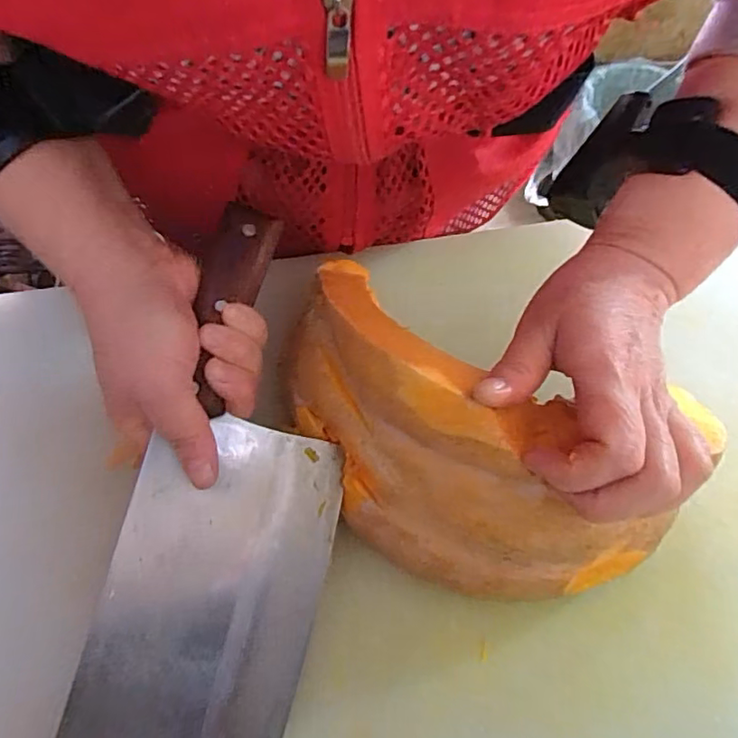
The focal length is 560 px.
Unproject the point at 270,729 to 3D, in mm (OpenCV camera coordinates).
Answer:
(-49, 178, 270)

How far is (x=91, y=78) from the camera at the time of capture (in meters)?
0.249

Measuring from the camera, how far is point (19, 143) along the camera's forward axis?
24.4 centimetres

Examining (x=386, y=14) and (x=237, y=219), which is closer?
(x=386, y=14)

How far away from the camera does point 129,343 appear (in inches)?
9.78

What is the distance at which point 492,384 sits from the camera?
0.801ft

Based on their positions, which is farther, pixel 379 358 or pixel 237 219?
pixel 237 219

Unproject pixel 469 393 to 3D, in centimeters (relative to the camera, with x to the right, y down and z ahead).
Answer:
(4.2, 1.1, 24.6)

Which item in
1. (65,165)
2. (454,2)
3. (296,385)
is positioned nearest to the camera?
(454,2)

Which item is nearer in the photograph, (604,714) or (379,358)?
(379,358)

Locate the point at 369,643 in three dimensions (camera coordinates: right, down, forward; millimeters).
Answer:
(-1, 149, 299)

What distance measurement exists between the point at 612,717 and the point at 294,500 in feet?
0.667

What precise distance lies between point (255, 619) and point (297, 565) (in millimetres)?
33

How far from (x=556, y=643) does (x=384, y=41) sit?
0.304m

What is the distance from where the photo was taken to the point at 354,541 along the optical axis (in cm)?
31.0

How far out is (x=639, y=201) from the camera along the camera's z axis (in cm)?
27.1

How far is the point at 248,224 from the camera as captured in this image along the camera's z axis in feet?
0.953

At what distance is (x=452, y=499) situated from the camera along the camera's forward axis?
263 mm

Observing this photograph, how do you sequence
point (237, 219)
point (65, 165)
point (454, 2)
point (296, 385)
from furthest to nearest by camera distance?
point (296, 385) → point (237, 219) → point (65, 165) → point (454, 2)

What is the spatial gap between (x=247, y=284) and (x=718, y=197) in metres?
0.223

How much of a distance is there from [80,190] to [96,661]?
0.217 metres

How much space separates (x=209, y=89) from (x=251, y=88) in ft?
0.054

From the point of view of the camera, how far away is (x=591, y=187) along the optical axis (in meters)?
0.320
